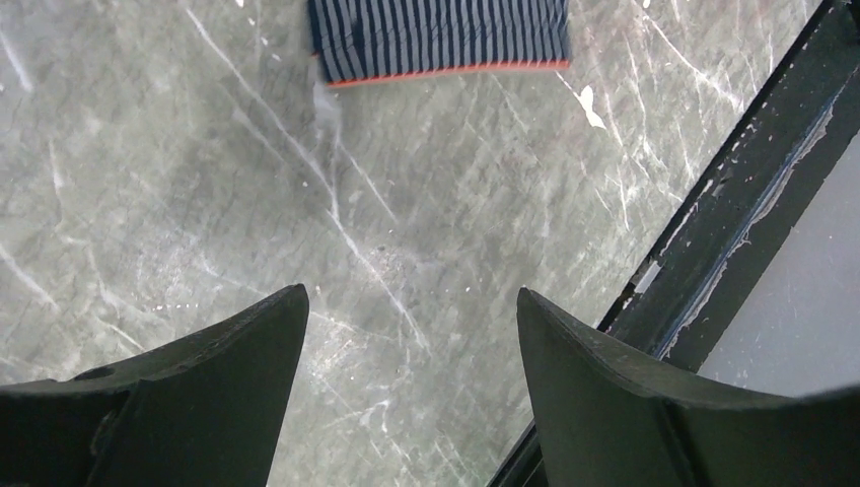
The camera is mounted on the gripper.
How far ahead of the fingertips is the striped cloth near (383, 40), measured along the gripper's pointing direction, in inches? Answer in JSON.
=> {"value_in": 6.3}
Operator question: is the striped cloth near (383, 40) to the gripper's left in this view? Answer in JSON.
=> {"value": true}
